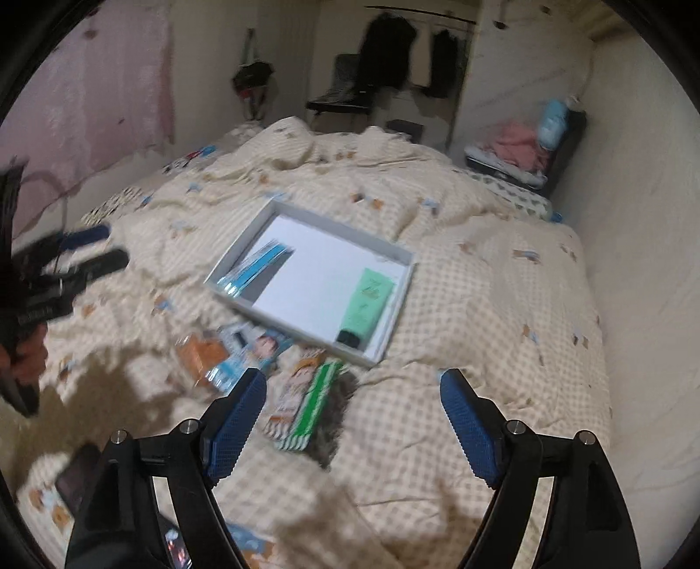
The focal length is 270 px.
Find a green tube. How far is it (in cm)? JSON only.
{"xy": [370, 299], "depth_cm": 39.4}
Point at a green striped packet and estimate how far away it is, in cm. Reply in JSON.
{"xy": [315, 405], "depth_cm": 27.9}
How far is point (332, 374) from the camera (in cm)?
31.5
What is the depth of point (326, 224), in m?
0.445
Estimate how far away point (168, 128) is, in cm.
113.7
